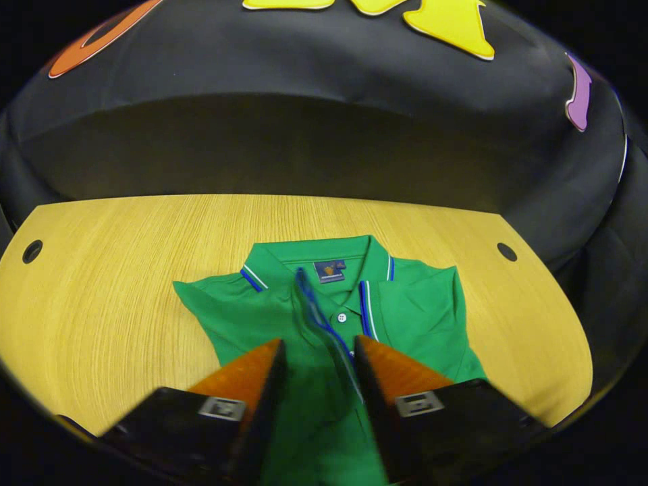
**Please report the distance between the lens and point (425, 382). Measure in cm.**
Approximately 7.2 cm.

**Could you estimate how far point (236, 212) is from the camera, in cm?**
It's about 25.4 cm away.

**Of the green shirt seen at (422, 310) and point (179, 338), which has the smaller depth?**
That's point (179, 338).

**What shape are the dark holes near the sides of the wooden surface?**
They are round.

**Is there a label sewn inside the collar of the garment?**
Yes, there is a dark label inside the collar.

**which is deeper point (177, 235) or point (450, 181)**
Point (450, 181), by depth.

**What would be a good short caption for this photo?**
Gripper over a green polo shirt on a wooden table

